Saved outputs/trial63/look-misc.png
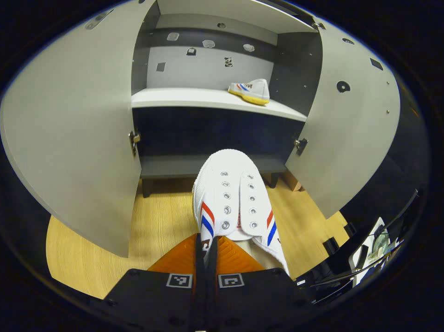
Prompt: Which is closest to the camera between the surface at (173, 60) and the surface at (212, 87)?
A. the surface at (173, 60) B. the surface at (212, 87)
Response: A

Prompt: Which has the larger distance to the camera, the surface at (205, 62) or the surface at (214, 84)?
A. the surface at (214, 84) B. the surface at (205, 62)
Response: A

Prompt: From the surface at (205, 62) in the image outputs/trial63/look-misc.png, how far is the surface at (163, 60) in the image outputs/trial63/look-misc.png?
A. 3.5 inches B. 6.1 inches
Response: B

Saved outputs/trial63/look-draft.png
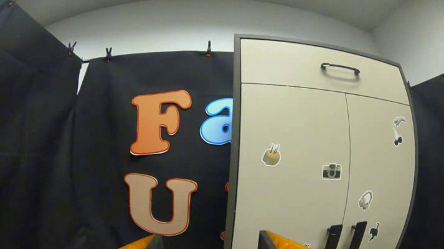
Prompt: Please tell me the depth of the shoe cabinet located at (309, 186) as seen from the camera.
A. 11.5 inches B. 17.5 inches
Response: B

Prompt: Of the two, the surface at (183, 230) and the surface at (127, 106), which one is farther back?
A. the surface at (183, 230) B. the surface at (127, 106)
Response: B

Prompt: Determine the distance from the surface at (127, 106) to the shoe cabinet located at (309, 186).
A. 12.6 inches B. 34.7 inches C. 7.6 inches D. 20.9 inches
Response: B

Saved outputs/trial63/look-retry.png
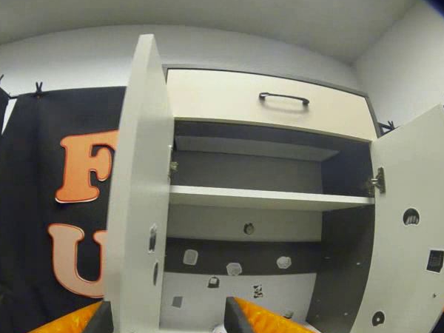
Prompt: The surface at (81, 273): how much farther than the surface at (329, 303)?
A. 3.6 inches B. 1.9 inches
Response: A

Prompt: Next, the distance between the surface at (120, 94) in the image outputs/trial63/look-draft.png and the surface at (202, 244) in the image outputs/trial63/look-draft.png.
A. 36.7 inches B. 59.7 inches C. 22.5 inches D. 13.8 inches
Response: A

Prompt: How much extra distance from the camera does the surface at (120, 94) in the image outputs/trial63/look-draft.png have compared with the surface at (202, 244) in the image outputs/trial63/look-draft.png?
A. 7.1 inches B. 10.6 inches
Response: A

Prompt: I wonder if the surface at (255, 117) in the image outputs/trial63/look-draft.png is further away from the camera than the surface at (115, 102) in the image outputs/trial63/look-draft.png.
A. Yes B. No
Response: B

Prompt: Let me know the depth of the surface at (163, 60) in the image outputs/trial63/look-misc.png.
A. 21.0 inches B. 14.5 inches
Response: B

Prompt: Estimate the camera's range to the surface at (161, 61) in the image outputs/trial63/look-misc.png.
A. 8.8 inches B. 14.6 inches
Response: B

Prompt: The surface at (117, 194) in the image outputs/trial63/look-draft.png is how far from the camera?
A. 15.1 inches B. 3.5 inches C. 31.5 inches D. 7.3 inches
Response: C

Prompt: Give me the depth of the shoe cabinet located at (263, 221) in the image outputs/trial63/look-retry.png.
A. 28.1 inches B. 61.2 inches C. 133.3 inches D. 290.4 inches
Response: A

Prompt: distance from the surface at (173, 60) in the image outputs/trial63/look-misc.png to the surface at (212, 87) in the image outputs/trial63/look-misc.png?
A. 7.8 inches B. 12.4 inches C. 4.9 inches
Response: A

